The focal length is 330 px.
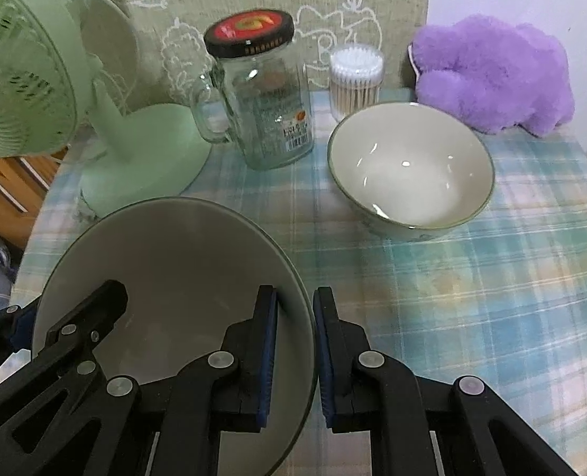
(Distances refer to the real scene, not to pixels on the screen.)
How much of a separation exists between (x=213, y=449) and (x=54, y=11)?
0.212 m

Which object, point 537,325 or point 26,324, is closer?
point 26,324

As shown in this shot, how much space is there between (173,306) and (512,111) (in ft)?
1.208

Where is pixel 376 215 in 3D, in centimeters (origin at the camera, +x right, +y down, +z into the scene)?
(5.2, -1.4, 20.0)

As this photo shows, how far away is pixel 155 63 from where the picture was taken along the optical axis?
1.114 ft

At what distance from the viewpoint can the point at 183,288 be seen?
0.507 ft

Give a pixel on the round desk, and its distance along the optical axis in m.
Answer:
[533,276], 0.230 m

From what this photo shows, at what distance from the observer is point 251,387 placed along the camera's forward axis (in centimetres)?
7.3

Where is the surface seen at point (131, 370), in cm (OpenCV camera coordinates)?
(-8.5, 7.2, 14.8)

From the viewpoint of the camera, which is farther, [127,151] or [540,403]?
[127,151]

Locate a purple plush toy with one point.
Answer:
(491, 80)

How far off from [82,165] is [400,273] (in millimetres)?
410

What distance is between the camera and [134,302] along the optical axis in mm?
151

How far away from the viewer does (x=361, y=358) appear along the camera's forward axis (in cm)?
7.9

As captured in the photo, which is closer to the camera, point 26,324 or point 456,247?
point 26,324

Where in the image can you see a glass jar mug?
(264, 101)

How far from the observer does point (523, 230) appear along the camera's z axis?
0.252 meters

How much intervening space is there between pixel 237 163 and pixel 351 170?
0.449ft

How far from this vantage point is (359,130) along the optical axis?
0.250 meters

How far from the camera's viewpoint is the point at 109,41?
11.81 inches
